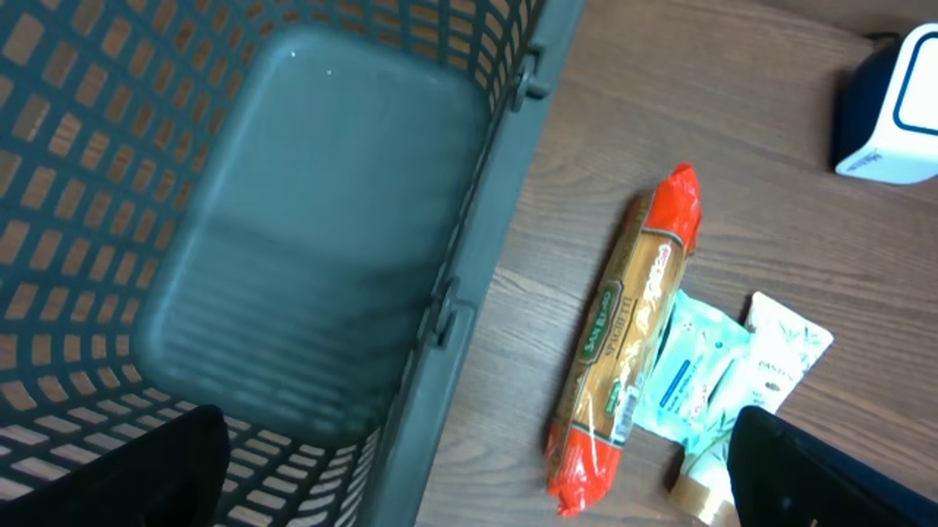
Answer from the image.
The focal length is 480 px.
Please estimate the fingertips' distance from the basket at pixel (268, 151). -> 418 mm
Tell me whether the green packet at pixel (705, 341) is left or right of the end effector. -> right
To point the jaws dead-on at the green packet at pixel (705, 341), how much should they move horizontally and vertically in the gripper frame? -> right 209 mm, then down 176 mm
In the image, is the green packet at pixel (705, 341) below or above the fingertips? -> above
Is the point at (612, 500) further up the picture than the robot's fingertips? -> no
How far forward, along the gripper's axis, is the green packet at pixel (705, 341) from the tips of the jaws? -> 279 mm
